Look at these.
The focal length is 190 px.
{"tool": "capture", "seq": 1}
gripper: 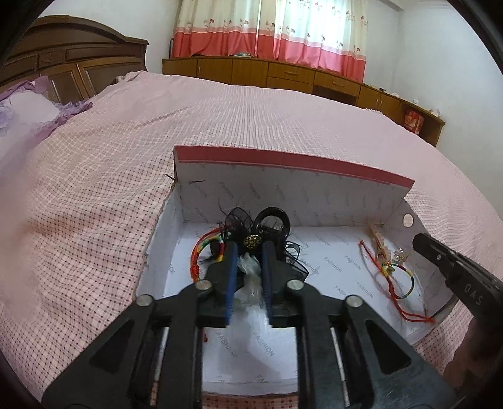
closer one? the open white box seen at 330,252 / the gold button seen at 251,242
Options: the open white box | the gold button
the gold button
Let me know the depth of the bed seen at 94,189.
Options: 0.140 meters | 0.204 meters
0.204 meters
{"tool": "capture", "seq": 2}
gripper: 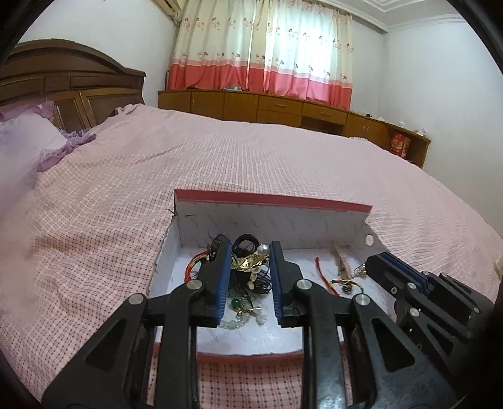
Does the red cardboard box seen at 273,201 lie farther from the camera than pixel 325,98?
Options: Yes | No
No
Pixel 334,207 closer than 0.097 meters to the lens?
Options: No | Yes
No
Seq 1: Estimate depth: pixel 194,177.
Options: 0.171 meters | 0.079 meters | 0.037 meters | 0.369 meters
0.171 meters
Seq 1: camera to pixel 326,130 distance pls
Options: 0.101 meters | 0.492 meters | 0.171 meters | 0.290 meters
0.492 meters
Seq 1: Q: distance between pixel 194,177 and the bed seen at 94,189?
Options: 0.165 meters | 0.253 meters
0.165 meters
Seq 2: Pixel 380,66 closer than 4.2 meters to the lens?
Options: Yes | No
Yes
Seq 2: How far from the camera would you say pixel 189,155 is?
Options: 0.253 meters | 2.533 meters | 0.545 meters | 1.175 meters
0.545 meters
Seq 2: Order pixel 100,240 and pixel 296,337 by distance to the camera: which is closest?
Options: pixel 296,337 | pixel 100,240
pixel 296,337
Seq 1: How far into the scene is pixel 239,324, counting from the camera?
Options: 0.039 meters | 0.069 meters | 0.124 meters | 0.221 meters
0.124 meters
